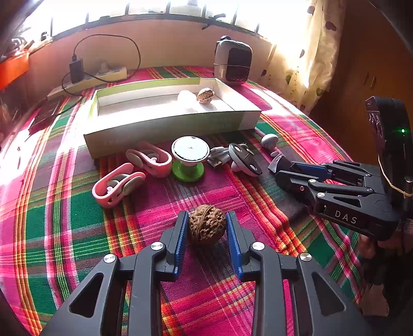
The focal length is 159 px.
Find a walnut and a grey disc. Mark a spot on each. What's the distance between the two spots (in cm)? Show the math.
Walnut: at (206, 223), depth ≈ 10.7 cm
Grey disc: at (245, 163), depth ≈ 15.5 cm
Offset in the image plane ≈ 6.0 cm
Depth offset = 15.5 - 10.7 = 4.8 cm
Distance = √(offset in the image plane² + depth offset²) = √(6.0² + 4.8²) = 7.7 cm
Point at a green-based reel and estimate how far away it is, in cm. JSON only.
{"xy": [190, 157], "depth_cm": 13.4}
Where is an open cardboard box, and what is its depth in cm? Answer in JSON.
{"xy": [167, 126], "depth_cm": 17.2}
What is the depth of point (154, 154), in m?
0.152
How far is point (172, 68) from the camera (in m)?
0.461
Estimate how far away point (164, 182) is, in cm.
15.0
